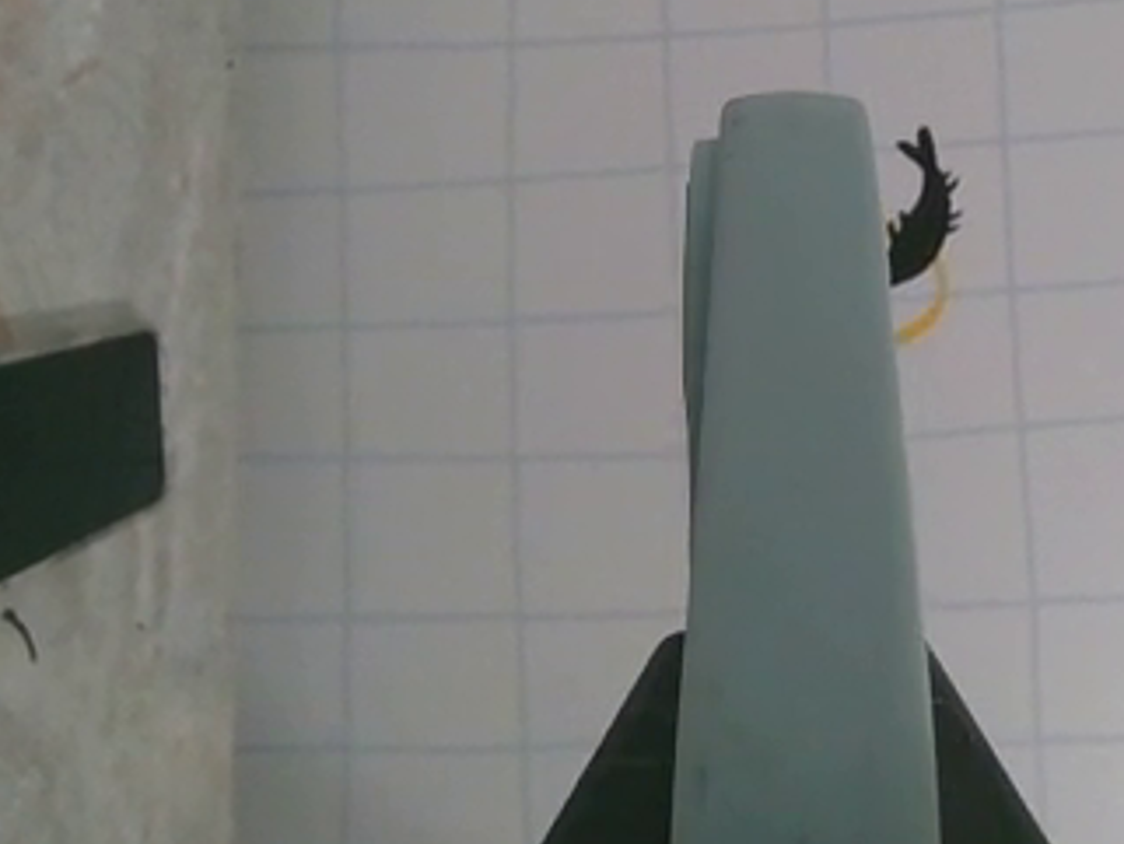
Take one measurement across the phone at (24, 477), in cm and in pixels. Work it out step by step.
Physical size ≈ 6.9 cm
Opposite edges: (1, 362), (41, 557)
Apparent size = sqrt((41 - 1)^2 + (557 - 362)^2) = 199 px
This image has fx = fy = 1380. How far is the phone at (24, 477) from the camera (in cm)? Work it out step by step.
Distance = focal length * physical size / apparent size = 1380 * 6.9 / 199 = 47.8 cm
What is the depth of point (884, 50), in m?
0.699
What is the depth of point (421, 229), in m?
0.708
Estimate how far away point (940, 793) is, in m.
0.069
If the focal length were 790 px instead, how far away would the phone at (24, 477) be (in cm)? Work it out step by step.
Distance = focal length * physical size / apparent size = 790 * 6.9 / 199 = 27.4 cm
